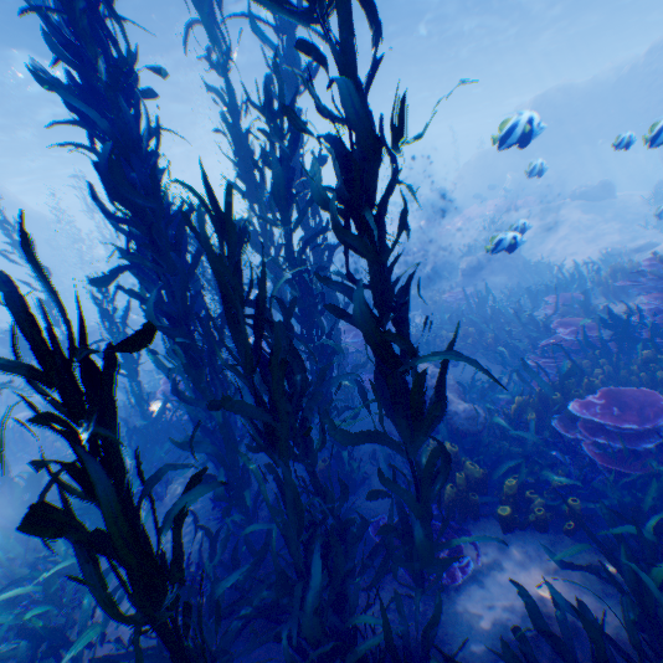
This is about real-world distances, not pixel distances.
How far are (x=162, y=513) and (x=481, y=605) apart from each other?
14.1 feet

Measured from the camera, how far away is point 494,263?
16.4 metres

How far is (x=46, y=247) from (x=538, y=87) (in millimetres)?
51155

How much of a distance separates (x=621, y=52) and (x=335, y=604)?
50884mm

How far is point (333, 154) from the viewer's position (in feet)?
9.06

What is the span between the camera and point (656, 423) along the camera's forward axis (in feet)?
16.6

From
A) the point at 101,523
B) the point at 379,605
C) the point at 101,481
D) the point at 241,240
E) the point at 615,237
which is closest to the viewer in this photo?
the point at 101,481

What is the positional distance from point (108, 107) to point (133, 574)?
443 cm

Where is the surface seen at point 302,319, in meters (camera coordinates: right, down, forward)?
(-0.35, -0.14, 4.91)

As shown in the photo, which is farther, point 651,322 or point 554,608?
point 651,322

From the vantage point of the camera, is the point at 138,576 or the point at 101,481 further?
the point at 138,576

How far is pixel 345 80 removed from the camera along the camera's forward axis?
2.49 metres

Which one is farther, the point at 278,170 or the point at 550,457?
the point at 550,457

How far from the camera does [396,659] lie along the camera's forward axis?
3.19 meters

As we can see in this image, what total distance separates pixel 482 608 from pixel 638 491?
2.81m

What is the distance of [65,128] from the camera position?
90.9 feet

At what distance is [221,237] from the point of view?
2.86 meters

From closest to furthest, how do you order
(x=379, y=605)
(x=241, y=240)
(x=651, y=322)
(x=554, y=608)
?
1. (x=241, y=240)
2. (x=554, y=608)
3. (x=379, y=605)
4. (x=651, y=322)

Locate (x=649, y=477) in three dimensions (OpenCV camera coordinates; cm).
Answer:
(405, 185, 486)

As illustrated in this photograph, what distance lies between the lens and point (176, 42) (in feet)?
61.5

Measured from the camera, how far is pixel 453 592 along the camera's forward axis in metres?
4.08

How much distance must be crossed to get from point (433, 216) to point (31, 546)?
2937 centimetres

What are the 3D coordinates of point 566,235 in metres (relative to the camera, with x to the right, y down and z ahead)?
(10.93, -4.45, 18.03)
